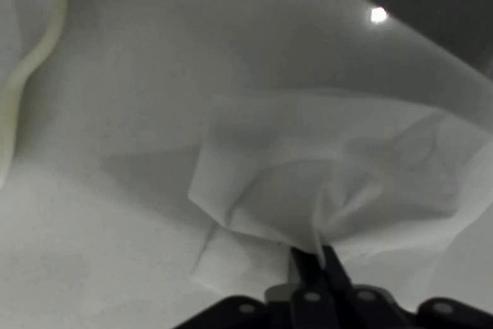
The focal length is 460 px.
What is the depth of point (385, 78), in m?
0.169
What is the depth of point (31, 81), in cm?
14.8
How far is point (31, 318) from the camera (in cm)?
16.2
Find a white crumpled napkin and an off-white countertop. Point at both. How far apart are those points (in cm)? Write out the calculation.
White crumpled napkin: at (355, 151), depth ~ 16.1 cm
Off-white countertop: at (121, 253), depth ~ 16.4 cm
Difference across the image ~ 8.9 cm
Depth difference = 16.4 - 16.1 = 0.3 cm
Straight-line distance = sqrt(difference across the image**2 + depth difference**2) = sqrt(8.9**2 + 0.3**2) = 8.9 cm
